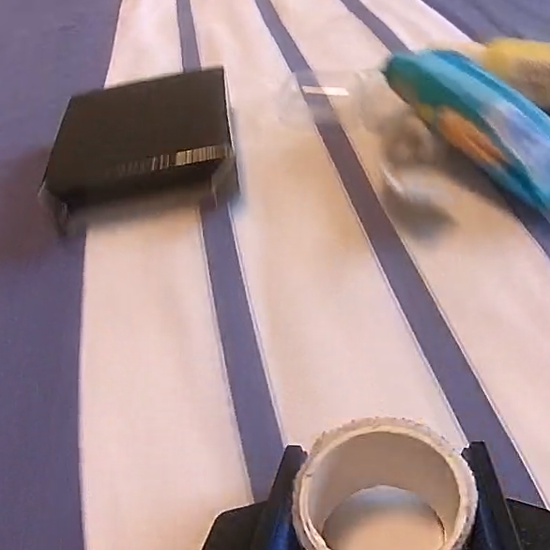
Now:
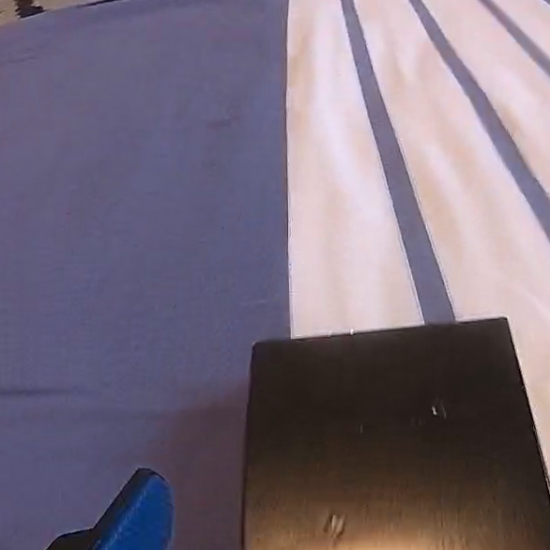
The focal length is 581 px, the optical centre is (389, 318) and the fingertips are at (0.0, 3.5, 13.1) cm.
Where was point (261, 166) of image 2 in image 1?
[94, 45]
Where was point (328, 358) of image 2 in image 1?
[109, 96]
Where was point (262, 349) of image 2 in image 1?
[73, 101]
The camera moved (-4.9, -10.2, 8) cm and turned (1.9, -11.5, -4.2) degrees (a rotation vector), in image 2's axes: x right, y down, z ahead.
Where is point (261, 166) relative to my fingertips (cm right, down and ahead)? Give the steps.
Match in image 1: (94, 45)
Lens distortion: too large to triangulate
Depth by eye ~ 25.4 cm
Right of the camera ~ -5.8 cm
Down from the camera ~ -6.9 cm
Offset = (right, down, depth) - fingertips = (-5.8, -6.9, 25.4) - (0.0, 3.5, 13.1) = (-5.8, -10.4, 12.3) cm
Would the fingertips close on that exact spot? no
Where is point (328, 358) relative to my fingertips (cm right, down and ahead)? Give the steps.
Match in image 1: (109, 96)
Lens distortion: too large to triangulate
Depth by eye ~ 15.2 cm
Right of the camera = (x - centre x) * depth / focal length = (328 - 389) * 15.2 / 581 = -1.6 cm
Down from the camera = (y - centre y) * depth / focal length = (358 - 318) * 15.2 / 581 = 1.0 cm
Offset = (right, down, depth) - fingertips = (-1.6, 1.0, 15.2) - (0.0, 3.5, 13.1) = (-1.6, -2.5, 2.1) cm
Would the fingertips close on that exact spot? no
